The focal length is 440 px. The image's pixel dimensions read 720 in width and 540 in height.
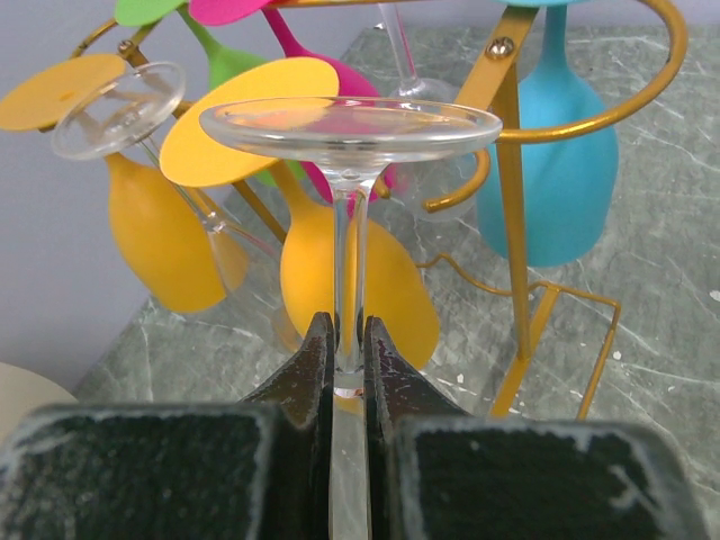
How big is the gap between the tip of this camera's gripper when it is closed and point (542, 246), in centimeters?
15.5

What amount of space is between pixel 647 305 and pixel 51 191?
0.639 meters

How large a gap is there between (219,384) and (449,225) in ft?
1.085

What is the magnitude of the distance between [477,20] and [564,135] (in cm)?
78.2

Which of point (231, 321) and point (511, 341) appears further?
point (231, 321)

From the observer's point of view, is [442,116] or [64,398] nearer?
[442,116]

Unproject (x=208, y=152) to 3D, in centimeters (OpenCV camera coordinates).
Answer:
(-5.5, -4.4, 16.0)

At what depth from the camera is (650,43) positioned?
23.70 inches

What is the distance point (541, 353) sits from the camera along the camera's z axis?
0.418 meters

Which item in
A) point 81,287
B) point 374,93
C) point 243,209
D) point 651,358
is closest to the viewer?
point 374,93

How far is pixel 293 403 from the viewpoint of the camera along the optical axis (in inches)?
3.41

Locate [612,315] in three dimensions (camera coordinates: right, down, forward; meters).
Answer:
(0.242, 0.041, 0.417)

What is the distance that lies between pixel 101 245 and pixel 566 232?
21.39 inches

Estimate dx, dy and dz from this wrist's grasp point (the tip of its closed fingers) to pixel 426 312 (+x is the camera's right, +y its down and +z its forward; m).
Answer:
(0.038, 0.004, 0.103)

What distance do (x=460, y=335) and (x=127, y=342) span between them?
0.442m

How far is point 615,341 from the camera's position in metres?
0.403

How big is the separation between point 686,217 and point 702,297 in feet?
0.309

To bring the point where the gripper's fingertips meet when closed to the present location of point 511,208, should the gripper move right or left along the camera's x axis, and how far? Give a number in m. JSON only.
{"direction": "right", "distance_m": 0.074}

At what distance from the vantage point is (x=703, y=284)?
407 mm

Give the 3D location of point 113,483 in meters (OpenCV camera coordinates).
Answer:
(-0.018, 0.015, 0.032)

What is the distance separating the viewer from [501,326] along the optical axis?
0.445 m

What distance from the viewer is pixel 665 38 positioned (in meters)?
0.597

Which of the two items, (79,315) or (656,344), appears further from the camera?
(79,315)

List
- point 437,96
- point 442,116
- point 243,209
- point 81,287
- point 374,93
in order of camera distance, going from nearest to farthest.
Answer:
point 442,116
point 437,96
point 374,93
point 81,287
point 243,209

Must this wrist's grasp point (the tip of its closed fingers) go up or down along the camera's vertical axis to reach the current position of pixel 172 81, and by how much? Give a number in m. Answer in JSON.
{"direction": "up", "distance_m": 0.108}

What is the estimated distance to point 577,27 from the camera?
67.0cm

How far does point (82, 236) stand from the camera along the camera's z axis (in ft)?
1.759
